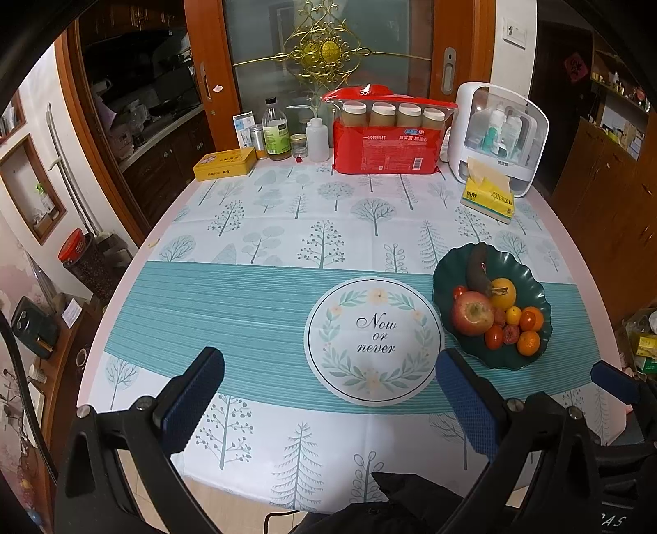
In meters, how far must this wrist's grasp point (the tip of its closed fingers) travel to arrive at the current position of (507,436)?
0.098

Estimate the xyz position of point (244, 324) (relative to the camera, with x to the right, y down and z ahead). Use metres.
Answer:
(-0.127, 0.070, 0.370)

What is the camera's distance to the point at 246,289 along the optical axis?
0.411m

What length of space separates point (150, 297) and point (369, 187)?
54.7 cm

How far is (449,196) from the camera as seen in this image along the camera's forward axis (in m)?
0.555

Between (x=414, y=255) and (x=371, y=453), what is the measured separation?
33.5cm

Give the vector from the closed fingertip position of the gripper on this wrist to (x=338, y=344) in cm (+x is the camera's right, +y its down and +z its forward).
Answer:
(1.6, 5.8, 21.5)

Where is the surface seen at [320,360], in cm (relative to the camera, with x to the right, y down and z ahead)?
(-0.8, 11.2, 33.1)

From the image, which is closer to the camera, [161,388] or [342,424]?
[342,424]

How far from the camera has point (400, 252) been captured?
1.460 feet

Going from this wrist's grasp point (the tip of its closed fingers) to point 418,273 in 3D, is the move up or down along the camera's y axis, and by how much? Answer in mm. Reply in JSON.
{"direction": "up", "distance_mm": 43}

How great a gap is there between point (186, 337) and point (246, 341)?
4.23 inches

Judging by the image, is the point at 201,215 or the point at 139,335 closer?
the point at 139,335

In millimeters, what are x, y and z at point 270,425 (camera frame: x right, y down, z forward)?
(-71, 187, 277)

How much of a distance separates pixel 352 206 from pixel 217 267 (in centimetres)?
31.1

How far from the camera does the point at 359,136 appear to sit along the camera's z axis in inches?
20.38

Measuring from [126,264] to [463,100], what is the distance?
6.065ft

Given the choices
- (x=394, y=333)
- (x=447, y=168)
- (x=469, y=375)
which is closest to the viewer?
(x=469, y=375)

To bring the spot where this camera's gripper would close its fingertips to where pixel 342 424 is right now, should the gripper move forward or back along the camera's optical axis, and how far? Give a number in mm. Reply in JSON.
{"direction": "forward", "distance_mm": 146}

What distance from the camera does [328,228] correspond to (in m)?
0.494

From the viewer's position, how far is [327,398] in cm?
29.9

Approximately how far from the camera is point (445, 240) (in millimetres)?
461

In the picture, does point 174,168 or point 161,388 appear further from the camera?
point 174,168

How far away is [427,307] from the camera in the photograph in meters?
0.374

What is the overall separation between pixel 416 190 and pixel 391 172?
93 mm

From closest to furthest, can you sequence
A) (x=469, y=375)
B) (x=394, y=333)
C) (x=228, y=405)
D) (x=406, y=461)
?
(x=469, y=375) → (x=406, y=461) → (x=228, y=405) → (x=394, y=333)

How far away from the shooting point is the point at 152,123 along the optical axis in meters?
1.142
